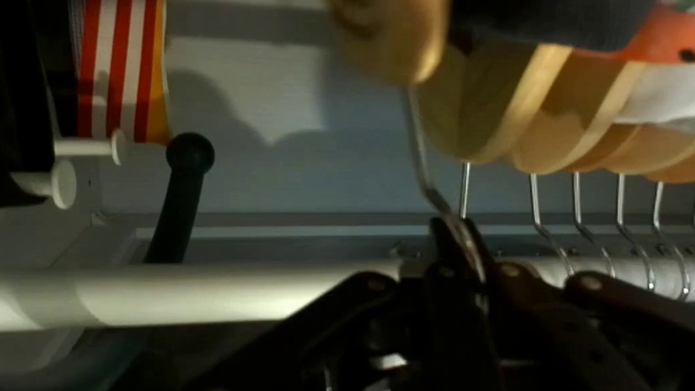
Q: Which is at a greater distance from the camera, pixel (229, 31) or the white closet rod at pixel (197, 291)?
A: Pixel (229, 31)
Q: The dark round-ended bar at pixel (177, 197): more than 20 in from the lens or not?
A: Nope
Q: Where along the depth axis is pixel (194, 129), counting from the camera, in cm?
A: 45.4 cm
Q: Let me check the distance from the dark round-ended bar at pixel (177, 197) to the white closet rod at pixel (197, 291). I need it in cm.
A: 10.5 cm
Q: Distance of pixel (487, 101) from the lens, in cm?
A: 17.9 cm
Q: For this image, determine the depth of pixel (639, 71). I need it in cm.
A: 15.6 cm
